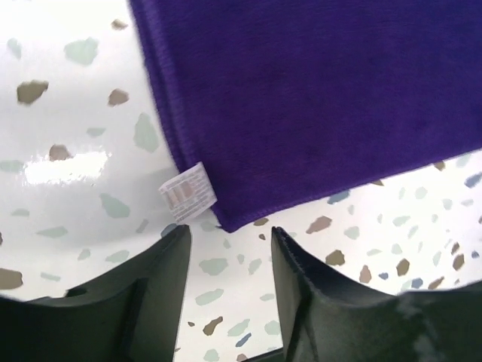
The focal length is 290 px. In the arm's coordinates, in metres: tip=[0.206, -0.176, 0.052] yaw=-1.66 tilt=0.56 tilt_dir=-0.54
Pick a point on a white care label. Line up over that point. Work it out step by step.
White care label: pixel (188, 192)
Spot straight below the gripper: (216, 204)
Error right in the picture ≈ -0.017 m
Error up in the picture ≈ 0.013 m
Picture right, in the arm's axes = (cos(yaw), sin(yaw)) = (cos(-1.66), sin(-1.66)) = (-0.089, -0.996)
Picture up, in the arm's axes = (-sin(yaw), cos(yaw)) = (0.996, -0.089)
Move = error right × picture right + error up × picture up = -0.017 × (-0.089, -0.996) + 0.013 × (0.996, -0.089) = (0.014, 0.016) m
Target = tip + move = (0.206, -0.176) + (0.014, 0.016) = (0.220, -0.160) m
Length of the move = √(0.014² + 0.016²) = 0.021 m
Lined up before the move (within 0.02 m)? 0.021 ≥ 0.02, so no
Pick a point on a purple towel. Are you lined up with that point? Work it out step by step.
Purple towel: pixel (303, 101)
Spot straight below the gripper: (216, 204)
Error right in the picture ≈ 0.054 m
Error up in the picture ≈ 0.060 m
Picture right, in the arm's axes = (cos(yaw), sin(yaw)) = (cos(-1.66), sin(-1.66)) = (-0.089, -0.996)
Picture up, in the arm's axes = (-sin(yaw), cos(yaw)) = (0.996, -0.089)
Move = error right × picture right + error up × picture up = 0.054 × (-0.089, -0.996) + 0.060 × (0.996, -0.089) = (0.055, -0.059) m
Target = tip + move = (0.206, -0.176) + (0.055, -0.059) = (0.261, -0.235) m
Length of the move = √(0.055² + (-0.059)²) = 0.081 m
Lined up (within 0.02 m)? 0.081 ≥ 0.02, so no
